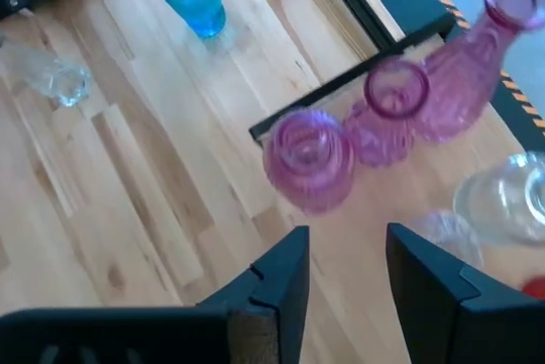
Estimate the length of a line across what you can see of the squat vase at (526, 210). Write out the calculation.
Real size ≈ 5.5 cm
Edge pixels: (503, 163), (543, 242)
Size in the image = √((543 − 503)² + (242 − 163)²) = 89 px
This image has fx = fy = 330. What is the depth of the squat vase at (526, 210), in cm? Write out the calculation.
Distance from the camera = focal length × real size ÷ size in the image = 330 × 5.5 ÷ 89 = 20.4 cm
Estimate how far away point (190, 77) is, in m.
0.47
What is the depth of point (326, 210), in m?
0.28
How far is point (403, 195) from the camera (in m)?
0.28
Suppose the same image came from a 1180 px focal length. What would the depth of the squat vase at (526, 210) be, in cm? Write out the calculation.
Distance from the camera = focal length × real size ÷ size in the image = 1180 × 5.5 ÷ 89 = 72.9 cm
